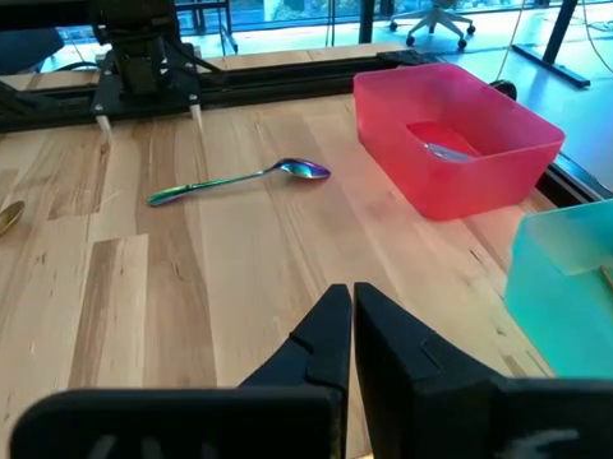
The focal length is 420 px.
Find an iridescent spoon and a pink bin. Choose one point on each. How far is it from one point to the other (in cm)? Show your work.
Iridescent spoon: pixel (299, 167), depth ≈ 40.1 cm
Pink bin: pixel (427, 107), depth ≈ 48.5 cm
Difference in the image plane ≈ 16.9 cm
Depth difference = 48.5 - 40.1 = 8.4 cm
Straight-line distance = √(difference in the image plane² + depth difference²) = √(16.9² + 8.4²) = 18.9 cm
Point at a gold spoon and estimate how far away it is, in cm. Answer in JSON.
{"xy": [7, 218], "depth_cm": 35.8}
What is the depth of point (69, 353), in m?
0.27
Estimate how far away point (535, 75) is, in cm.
281.7
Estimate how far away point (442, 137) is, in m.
0.47
